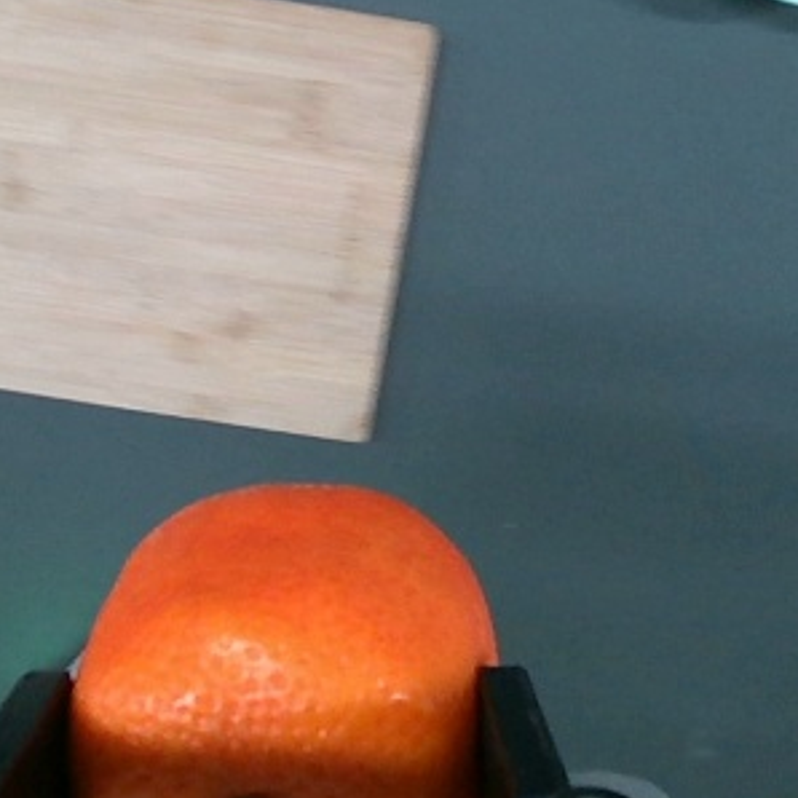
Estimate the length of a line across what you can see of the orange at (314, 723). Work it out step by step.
Actual size ≈ 5.8 cm
Endpoints: (72, 756), (494, 699)
Apparent size = √((494 - 72)² + (756 - 699)²) = 426 px
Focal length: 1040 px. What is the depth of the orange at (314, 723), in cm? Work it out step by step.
Depth = focal length × actual size / apparent size = 1040 × 5.8 / 426 = 14.2 cm
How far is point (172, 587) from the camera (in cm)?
14.4
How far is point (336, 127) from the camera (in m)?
0.54
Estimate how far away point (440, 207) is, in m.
0.57
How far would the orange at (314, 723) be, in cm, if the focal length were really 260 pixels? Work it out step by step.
Depth = focal length × actual size / apparent size = 260 × 5.8 / 426 = 3.5 cm
